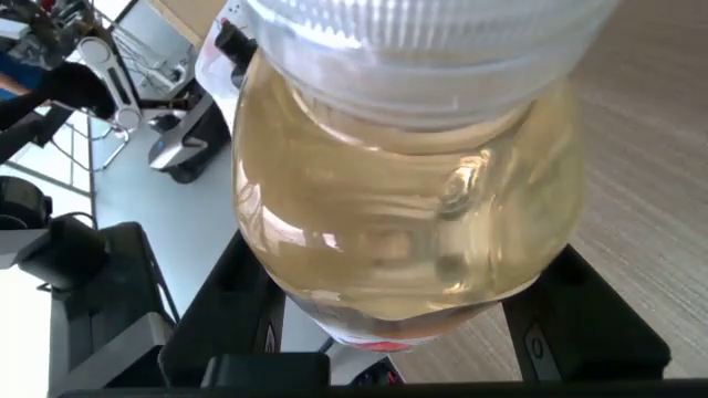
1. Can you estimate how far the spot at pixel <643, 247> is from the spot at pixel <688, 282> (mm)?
29
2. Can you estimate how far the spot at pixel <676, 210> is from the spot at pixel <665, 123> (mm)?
70
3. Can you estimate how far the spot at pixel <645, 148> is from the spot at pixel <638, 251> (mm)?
80
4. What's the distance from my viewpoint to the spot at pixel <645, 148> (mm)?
261
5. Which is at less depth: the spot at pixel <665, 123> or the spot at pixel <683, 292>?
spot at pixel <683, 292>
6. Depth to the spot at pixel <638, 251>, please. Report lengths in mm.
235
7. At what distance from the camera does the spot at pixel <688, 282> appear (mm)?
216
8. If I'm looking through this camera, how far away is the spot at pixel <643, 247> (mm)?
235
